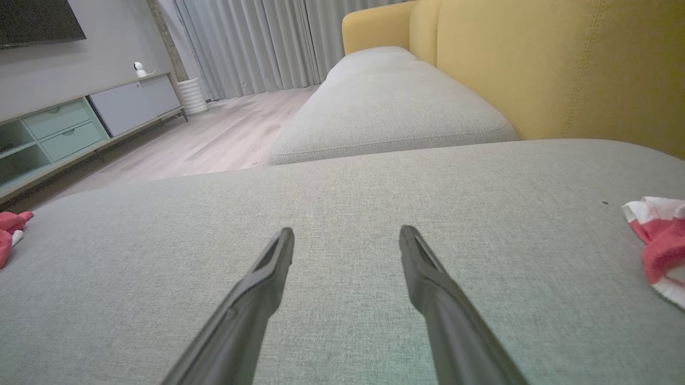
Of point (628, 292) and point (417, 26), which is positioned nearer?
point (628, 292)

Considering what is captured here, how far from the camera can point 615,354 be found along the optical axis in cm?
13.1

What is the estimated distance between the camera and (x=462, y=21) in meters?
0.913

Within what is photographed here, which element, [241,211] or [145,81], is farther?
[145,81]

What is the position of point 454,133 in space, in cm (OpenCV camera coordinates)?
(22.2, -16.1, 52.3)

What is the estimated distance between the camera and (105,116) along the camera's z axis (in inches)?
74.33

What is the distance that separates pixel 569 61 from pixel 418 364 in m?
0.554

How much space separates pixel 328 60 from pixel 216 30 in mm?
1445

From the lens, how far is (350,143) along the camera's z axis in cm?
55.7

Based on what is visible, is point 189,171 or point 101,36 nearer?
point 189,171

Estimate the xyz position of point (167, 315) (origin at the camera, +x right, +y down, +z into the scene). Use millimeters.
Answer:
(-131, 76, 193)

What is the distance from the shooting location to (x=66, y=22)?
1.844m

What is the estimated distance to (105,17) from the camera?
7.274 feet

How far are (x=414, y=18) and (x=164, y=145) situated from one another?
2.224m

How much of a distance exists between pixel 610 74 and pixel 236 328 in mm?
616

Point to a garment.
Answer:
(661, 241)

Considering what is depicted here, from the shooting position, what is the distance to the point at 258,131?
2.006 meters

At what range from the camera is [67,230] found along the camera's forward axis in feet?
1.108

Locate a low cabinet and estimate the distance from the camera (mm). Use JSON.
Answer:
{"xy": [69, 133], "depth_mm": 1673}
